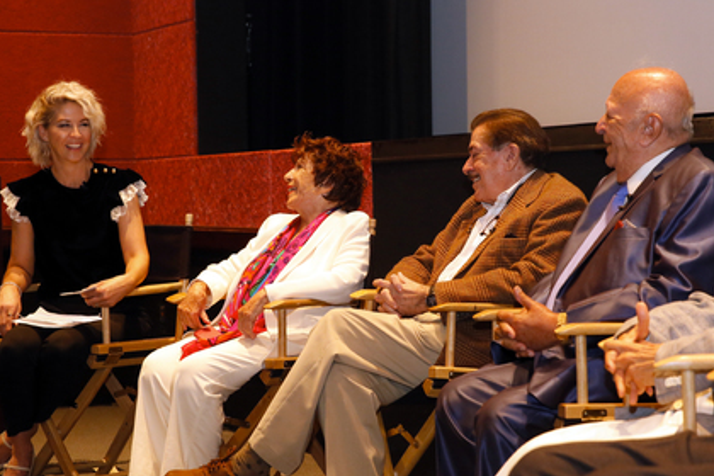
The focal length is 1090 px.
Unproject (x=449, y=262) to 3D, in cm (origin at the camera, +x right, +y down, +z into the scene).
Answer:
(30, 8, 354)

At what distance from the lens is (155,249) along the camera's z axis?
15.0ft

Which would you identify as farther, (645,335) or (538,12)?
(538,12)

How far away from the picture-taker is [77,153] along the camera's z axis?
4475mm

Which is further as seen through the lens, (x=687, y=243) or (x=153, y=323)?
(x=153, y=323)

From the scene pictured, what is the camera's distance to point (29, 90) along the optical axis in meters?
6.68

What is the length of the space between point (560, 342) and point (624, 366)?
402 millimetres

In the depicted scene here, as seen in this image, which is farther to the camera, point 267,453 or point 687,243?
point 267,453

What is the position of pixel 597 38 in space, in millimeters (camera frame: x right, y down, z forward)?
(1149, -954, 5206)

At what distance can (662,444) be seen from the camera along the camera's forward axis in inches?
78.4

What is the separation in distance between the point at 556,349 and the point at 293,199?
152cm

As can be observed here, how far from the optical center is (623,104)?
117 inches

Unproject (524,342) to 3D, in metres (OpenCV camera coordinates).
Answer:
(0.44, 0.27, 2.81)

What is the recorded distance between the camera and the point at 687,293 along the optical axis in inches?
104

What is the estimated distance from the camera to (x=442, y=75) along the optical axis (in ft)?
20.0

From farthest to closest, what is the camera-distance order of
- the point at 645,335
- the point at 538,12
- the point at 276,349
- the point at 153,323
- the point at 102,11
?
the point at 102,11
the point at 538,12
the point at 153,323
the point at 276,349
the point at 645,335

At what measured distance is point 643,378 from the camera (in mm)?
2344

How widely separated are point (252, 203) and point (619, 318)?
121 inches

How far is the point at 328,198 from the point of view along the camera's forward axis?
3988mm

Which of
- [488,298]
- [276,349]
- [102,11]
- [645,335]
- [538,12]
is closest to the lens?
[645,335]

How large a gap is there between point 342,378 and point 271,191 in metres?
2.27

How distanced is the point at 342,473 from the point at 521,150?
1.14 metres

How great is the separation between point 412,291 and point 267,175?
2.13 m
